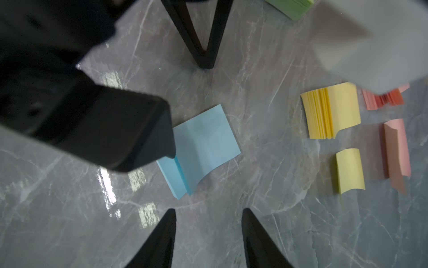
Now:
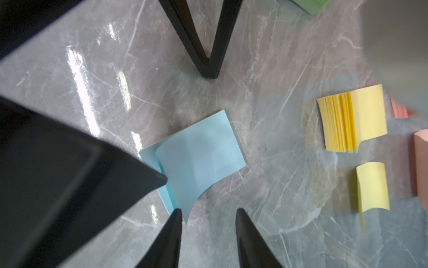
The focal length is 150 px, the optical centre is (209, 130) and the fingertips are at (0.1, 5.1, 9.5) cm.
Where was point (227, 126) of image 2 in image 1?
[224, 118]
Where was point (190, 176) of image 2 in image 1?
[192, 163]
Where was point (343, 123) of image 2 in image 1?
[322, 114]
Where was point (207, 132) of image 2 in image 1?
[206, 123]
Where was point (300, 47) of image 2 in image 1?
[284, 49]
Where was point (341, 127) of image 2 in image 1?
[321, 118]
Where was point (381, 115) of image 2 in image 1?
[356, 107]
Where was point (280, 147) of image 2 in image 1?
[270, 136]
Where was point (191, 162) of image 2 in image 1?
[193, 150]
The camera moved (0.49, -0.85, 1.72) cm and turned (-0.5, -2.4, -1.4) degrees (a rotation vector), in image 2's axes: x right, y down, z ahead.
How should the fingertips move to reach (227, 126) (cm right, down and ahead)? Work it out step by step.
In image 1: (224, 118)
Lens distortion: small
Corrected for the turn = (224, 118) rotated by (0.5, 2.4, 1.4) degrees = (231, 117)
Disparity in y = 117 - 126 = -9 px, too small to triangulate
Depth: about 13.2 cm
Right of the camera = (x - centre x) * depth / focal length = (227 - 209) * 13.2 / 150 = 1.6 cm
Down from the camera = (y - centre y) * depth / focal length = (126 - 130) * 13.2 / 150 = -0.4 cm
From the fingertips = (right, down, depth) - fingertips = (1.6, -0.4, 13.2) - (0.1, 5.1, 9.5) = (1.5, -5.5, 3.7) cm
Would closing now pinch that exact spot? no
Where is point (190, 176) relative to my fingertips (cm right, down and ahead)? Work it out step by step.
In image 1: (192, 163)
Lens distortion: small
Corrected for the turn = (192, 163) rotated by (0.5, 2.4, 1.4) degrees = (198, 161)
Disparity in y = 161 - 176 = -15 px
Pixels from centre = 161 - 130 = 31 px
Depth = (focal length * move down - pixels from centre * move ahead) / disparity = (150 * (-0.85) - 31 * 1.72) / (-15) = (-127.5 - 53.32) / (-15) = -180.82 / (-15) = 12.1 cm
Right of the camera: about -1.5 cm
Down from the camera: about 3.4 cm
From the fingertips = (right, down, depth) - fingertips = (-1.5, 3.4, 12.1) - (0.1, 5.1, 9.5) = (-1.6, -1.7, 2.6) cm
Would closing now pinch that exact spot? no
